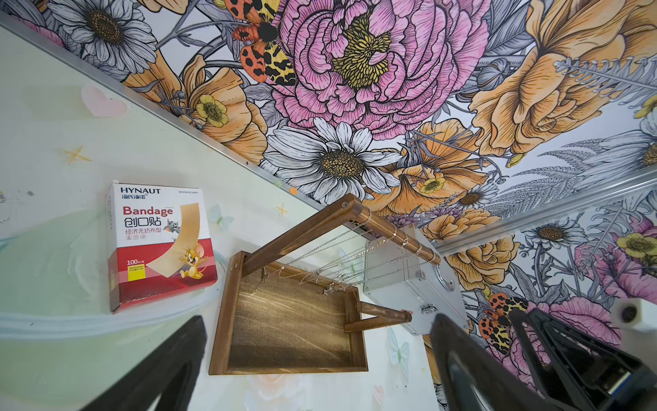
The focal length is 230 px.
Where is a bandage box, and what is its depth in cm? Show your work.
Location: (160, 261)
Edge pixels: (158, 186), (163, 297)
Size in the image = sqrt((163 - 158)^2 + (297 - 186)^2) = 111 px
Physical size ≈ 13.3 cm
Distance = focal length * physical size / size in the image = 230 * 13.3 / 111 = 27.6 cm
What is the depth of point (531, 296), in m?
0.654
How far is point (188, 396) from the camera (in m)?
0.084
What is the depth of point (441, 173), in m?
0.578
